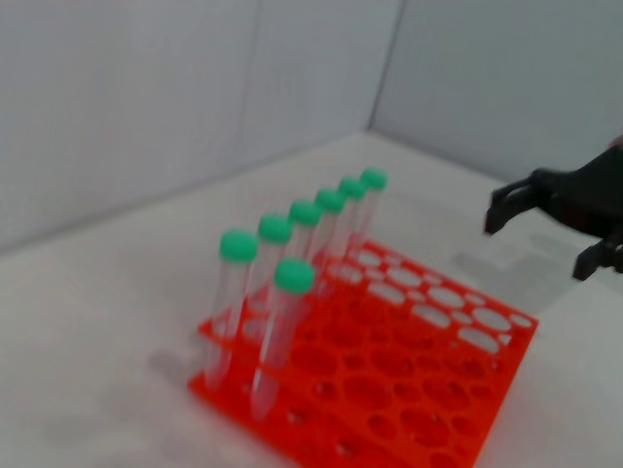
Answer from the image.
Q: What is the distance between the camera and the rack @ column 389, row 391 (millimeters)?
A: ~347 millimeters.
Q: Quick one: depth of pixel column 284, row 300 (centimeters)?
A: ~31.7 centimeters.
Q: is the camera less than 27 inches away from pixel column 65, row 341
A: Yep.
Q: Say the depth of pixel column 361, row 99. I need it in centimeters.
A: ~91.4 centimeters.
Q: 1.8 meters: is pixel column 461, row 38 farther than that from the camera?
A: Nope.
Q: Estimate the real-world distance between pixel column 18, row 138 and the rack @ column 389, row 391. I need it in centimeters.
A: ~31.1 centimeters.
